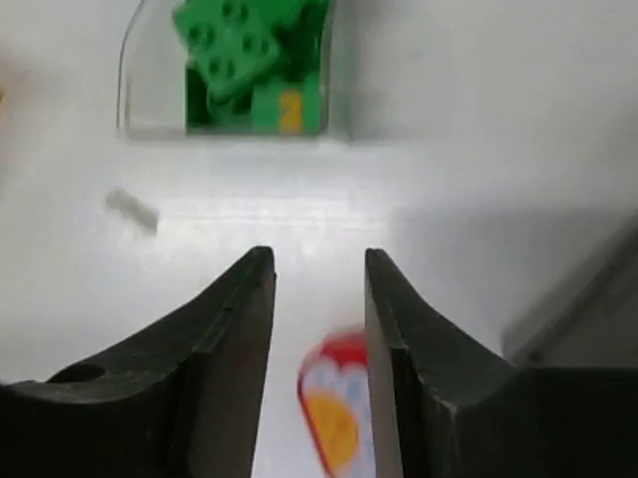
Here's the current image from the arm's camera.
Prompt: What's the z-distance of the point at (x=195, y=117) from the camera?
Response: 25.9 cm.

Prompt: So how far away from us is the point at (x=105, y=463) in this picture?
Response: 5.4 cm.

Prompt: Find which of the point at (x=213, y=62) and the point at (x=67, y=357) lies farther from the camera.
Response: The point at (x=67, y=357).

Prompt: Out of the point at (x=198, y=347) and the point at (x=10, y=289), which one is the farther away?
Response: The point at (x=10, y=289).

